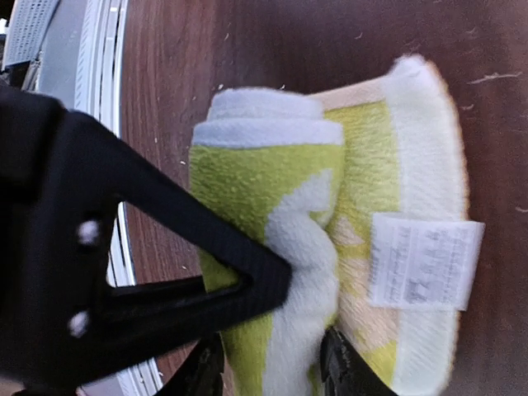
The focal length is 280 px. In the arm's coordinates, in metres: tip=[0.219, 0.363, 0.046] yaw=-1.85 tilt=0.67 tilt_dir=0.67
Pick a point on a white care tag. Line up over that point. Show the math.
White care tag: pixel (424, 260)
Where the gripper would land: (272, 346)
Gap right in the picture ~ 0.047 m
Gap up in the picture ~ 0.033 m
Picture right, in the arm's axes = (cos(yaw), sin(yaw)) = (cos(-1.85), sin(-1.85)) = (-0.276, -0.961)
Picture up, in the arm's axes = (-sin(yaw), cos(yaw)) = (0.961, -0.276)
Move = gap right * picture right + gap up * picture up = 0.047 * (-0.276, -0.961) + 0.033 * (0.961, -0.276) = (0.019, -0.054) m
New position = tip + move = (0.219, 0.363) + (0.019, -0.054) = (0.238, 0.309) m
Distance to move = sqrt(0.019**2 + (-0.054)**2) = 0.057 m
Lined up before moving (within 0.02 m)? 0.057 >= 0.02, so no
